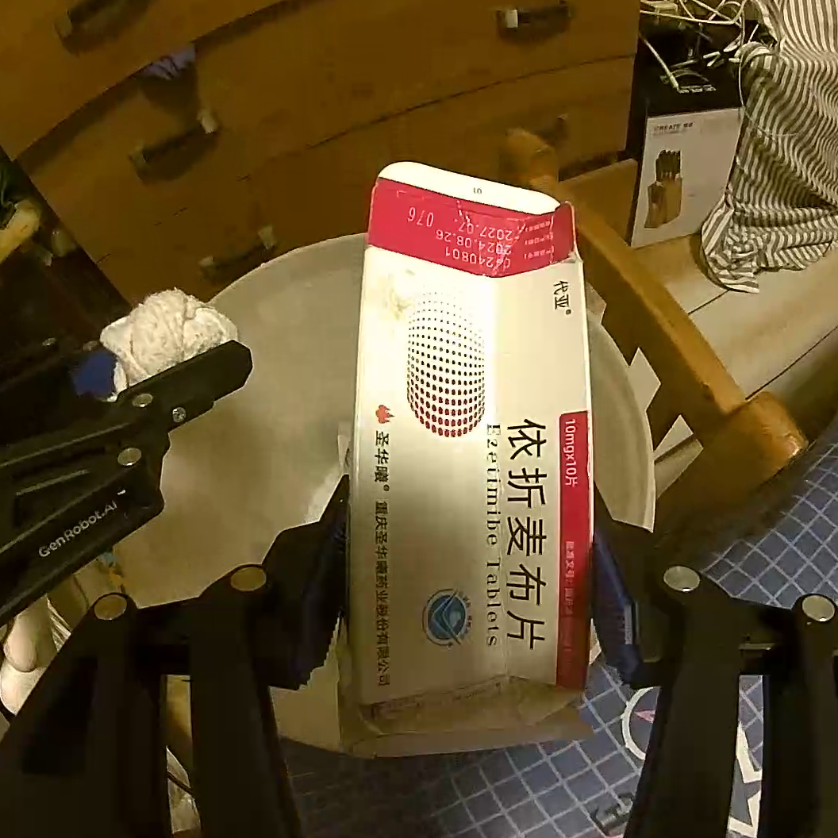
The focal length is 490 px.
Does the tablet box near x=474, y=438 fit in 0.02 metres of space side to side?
No.
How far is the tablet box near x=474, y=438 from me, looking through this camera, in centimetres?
Around 10.0 centimetres.
